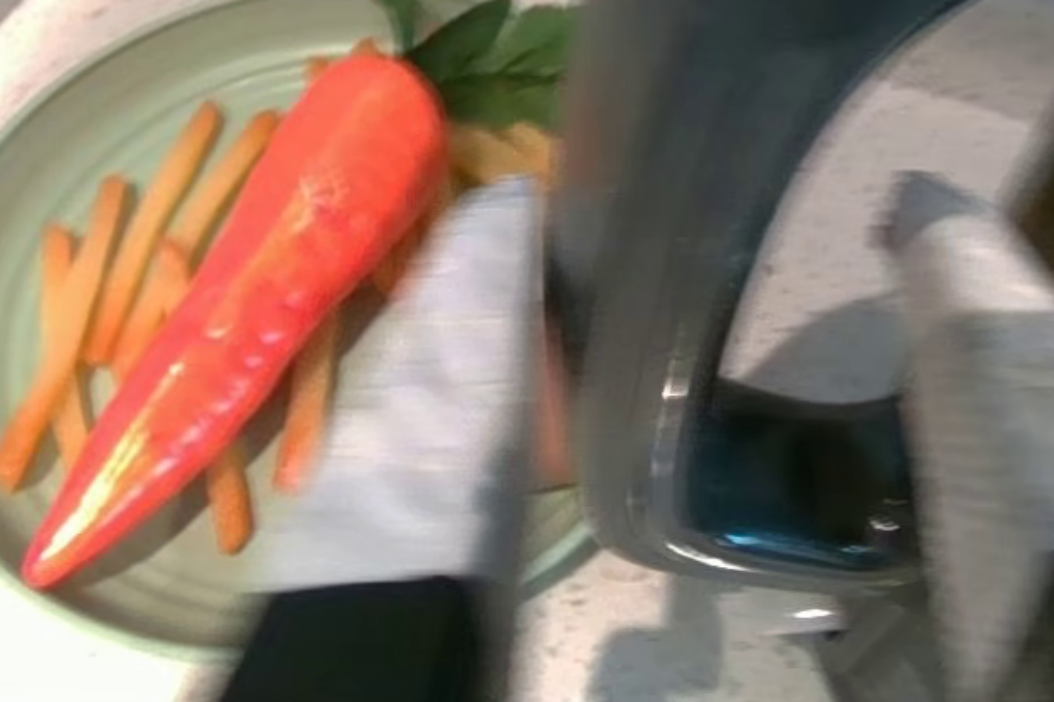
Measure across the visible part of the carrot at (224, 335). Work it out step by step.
True span ≈ 14.6 cm
Edges: (38, 585), (420, 74)
Span in the image = √((420 − 38)² + (585 − 74)²) = 638 px
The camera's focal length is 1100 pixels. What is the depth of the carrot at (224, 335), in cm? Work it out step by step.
Depth = focal length × true span ÷ span in the image = 1100 × 14.6 ÷ 638 = 25.2 cm
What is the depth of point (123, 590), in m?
0.25
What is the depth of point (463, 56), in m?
0.30
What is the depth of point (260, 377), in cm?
25.8
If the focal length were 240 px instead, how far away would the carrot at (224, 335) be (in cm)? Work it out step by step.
Depth = focal length × true span ÷ span in the image = 240 × 14.6 ÷ 638 = 5.5 cm
